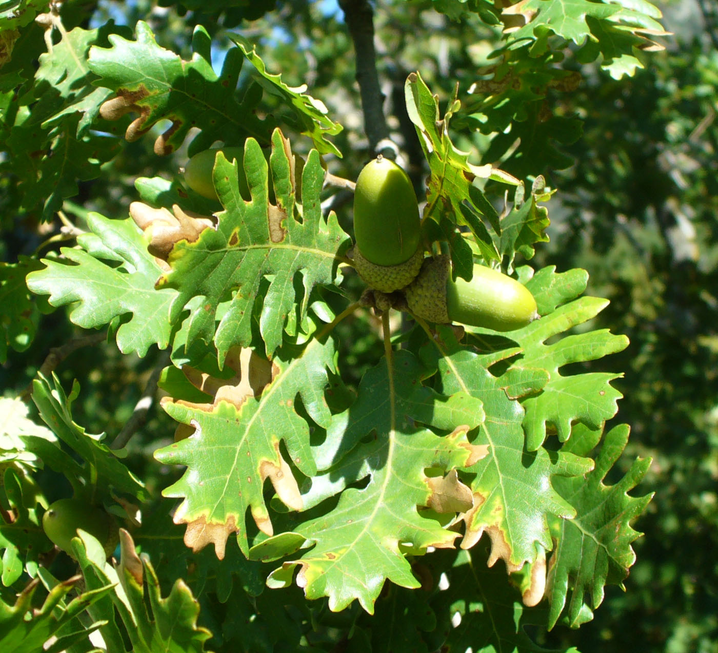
**Question:** Measured side to side, is the green oak leaf at pixel (387, 491) larger than 5.9 cm? Return a boolean.
**Answer:** false

**Question:** How long is the acorn at pixel (385, 226), measured along its longest visible side?
**Answer:** 3.3 cm

**Question:** What width must the gripper clear to close on the acorn at pixel (385, 226)?
**Answer:** 1.6 cm

**Question:** The green oak leaf at pixel (387, 491) is how far from the acorn at pixel (385, 226)?
**Answer:** 6.5 cm

